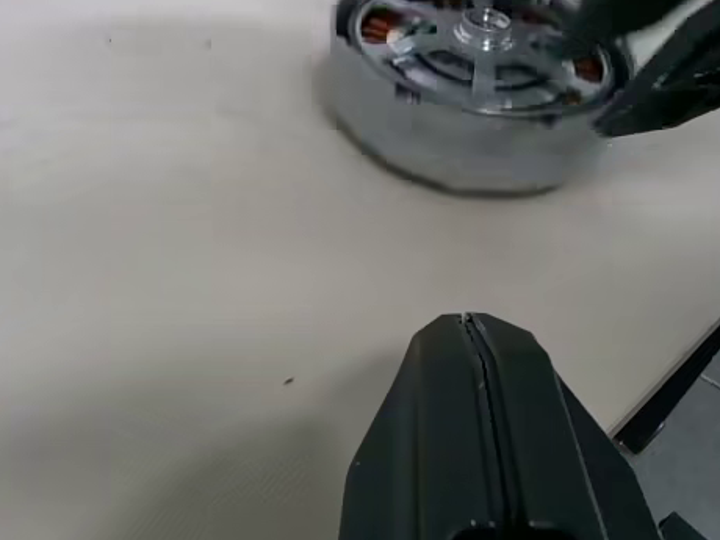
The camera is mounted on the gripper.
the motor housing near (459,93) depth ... 172 millimetres
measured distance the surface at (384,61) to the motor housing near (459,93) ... 26 millimetres
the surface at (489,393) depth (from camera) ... 68 millimetres
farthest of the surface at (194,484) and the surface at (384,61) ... the surface at (384,61)
